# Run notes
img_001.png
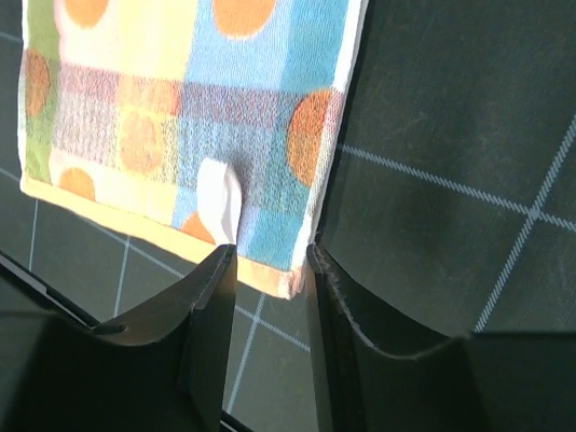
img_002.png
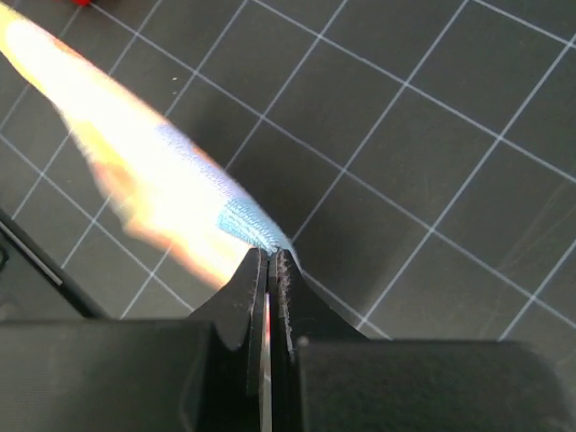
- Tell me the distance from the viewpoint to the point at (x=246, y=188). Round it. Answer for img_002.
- 0.46 m
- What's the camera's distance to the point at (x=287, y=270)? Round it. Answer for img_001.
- 0.22 m
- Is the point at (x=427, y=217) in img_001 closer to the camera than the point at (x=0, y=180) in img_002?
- yep
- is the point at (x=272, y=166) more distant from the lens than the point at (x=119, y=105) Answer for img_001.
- nope
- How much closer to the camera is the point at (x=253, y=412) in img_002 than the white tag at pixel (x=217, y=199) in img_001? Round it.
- 0.15 m
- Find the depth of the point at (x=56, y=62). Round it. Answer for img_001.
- 0.28 m
